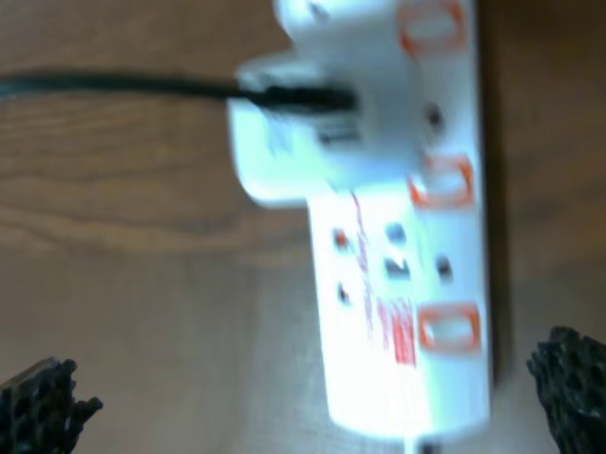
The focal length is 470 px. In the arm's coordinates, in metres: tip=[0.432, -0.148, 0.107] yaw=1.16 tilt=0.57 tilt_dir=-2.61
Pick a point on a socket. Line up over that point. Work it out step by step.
Socket: at (397, 267)
Where the gripper would land: (403, 282)
Error right in the image ≈ -0.003 m
Error up in the image ≈ 0.005 m
Image right, in the arm's axes = (cos(yaw), sin(yaw)) = (cos(1.16), sin(1.16)) = (0.399, 0.917)
Image up, in the arm's axes = (-sin(yaw), cos(yaw)) = (-0.917, 0.399)
Move = error right * image right + error up * image up = -0.003 * (0.399, 0.917) + 0.005 * (-0.917, 0.399) = (-0.006, -0.001) m
New position = tip + move = (0.432, -0.148) + (-0.006, -0.001) = (0.426, -0.149) m
Length of the move = sqrt((-0.006)^2 + (-0.001)^2) = 0.006 m
Lined up already (within 0.02 m)? 0.006 < 0.02, so yes
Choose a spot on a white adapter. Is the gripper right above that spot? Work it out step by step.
White adapter: at (292, 145)
Where the gripper would land: (403, 282)
Error right in the image ≈ -0.032 m
Error up in the image ≈ 0.051 m
Image right, in the arm's axes = (cos(yaw), sin(yaw)) = (cos(1.16), sin(1.16)) = (0.399, 0.917)
Image up, in the arm's axes = (-sin(yaw), cos(yaw)) = (-0.917, 0.399)
Move = error right * image right + error up * image up = -0.032 * (0.399, 0.917) + 0.051 * (-0.917, 0.399) = (-0.060, -0.009) m
New position = tip + move = (0.432, -0.148) + (-0.060, -0.009) = (0.372, -0.157) m
Length of the move = sqrt((-0.060)^2 + (-0.009)^2) = 0.061 m
Lined up (within 0.02 m)? 0.061 >= 0.02, so no
